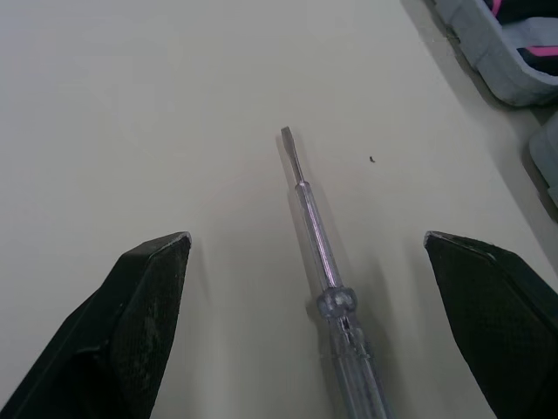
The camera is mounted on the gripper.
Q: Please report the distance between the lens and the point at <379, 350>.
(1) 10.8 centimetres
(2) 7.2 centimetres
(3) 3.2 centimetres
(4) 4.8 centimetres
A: (1)
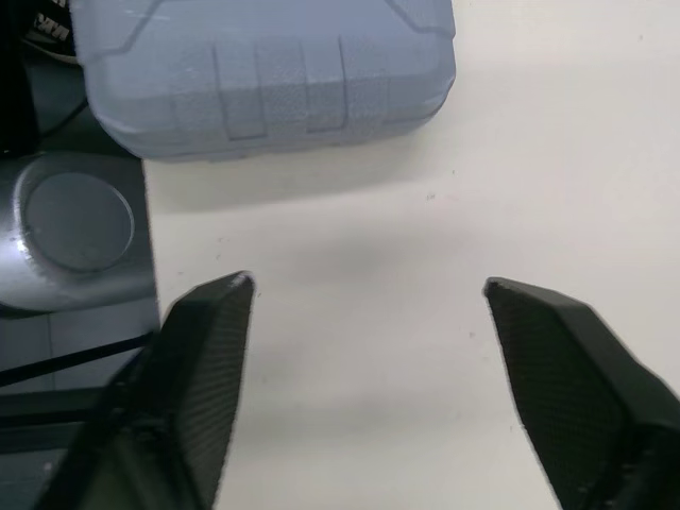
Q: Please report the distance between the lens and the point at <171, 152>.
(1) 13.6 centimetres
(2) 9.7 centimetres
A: (1)
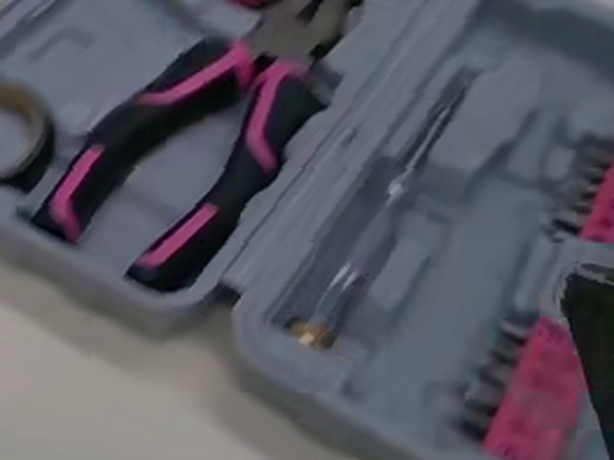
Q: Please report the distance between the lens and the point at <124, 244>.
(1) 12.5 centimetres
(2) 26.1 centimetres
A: (2)
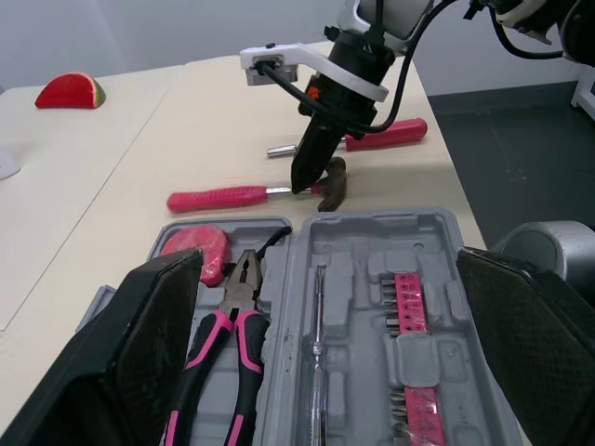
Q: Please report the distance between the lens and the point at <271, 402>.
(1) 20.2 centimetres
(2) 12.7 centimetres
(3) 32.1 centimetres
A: (1)
